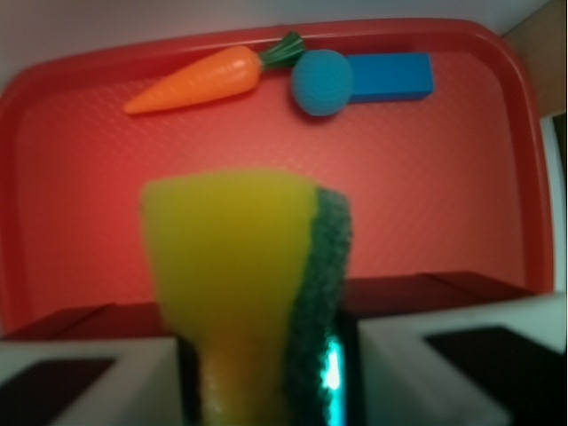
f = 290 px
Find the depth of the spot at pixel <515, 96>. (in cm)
approximately 20.5 cm

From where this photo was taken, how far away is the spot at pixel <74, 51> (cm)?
approximately 18.7 cm

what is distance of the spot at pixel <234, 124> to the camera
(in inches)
approximately 8.0 in

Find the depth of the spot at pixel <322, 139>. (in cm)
approximately 20.5 cm

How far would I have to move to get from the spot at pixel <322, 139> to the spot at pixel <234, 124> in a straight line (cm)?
approximately 6.2 cm

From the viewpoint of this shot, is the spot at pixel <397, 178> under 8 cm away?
nope

